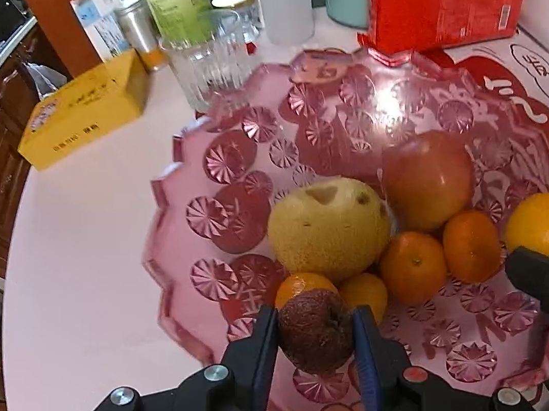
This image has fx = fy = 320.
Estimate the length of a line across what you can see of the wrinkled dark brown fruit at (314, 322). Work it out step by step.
Physical span ≈ 3.2 cm
Opposite edges: (312, 289), (319, 375)
Apparent span = √((319 − 312)² + (375 − 289)²) = 86 px
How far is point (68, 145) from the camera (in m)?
0.289
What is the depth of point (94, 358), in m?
0.200
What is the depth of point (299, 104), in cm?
23.6
